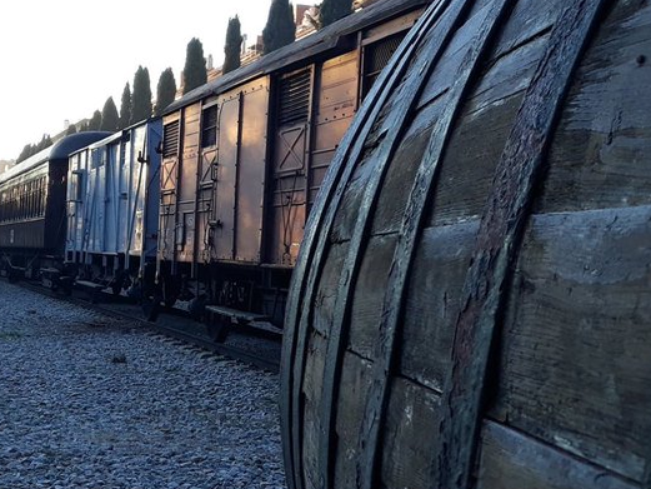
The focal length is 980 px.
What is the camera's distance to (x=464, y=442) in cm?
117

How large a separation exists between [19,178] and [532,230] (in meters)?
29.9

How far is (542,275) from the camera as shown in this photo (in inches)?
43.8

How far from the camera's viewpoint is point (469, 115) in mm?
1533

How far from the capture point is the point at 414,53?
234cm

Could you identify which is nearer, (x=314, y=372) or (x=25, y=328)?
(x=314, y=372)

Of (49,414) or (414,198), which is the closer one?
(414,198)

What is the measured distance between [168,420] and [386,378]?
6267 millimetres

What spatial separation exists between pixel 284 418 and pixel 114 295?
56.5ft

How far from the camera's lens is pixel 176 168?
13596 millimetres

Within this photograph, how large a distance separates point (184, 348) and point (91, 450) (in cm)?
594

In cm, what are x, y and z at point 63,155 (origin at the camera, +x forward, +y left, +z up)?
(2365, 647, 219)

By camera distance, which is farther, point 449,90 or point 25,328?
point 25,328

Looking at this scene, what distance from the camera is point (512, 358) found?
3.70 feet

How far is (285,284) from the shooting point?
995cm

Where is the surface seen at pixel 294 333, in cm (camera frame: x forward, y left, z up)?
(224, 7, -20)

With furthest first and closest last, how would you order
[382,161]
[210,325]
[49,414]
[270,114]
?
[210,325] > [270,114] > [49,414] > [382,161]

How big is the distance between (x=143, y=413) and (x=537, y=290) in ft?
22.8

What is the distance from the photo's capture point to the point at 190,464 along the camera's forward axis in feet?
19.8

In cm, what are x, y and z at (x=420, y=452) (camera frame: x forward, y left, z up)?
(131, -12, -27)

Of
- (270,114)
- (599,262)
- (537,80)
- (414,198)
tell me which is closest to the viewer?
(599,262)

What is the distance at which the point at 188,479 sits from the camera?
566cm

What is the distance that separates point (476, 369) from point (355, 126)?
1.38 m
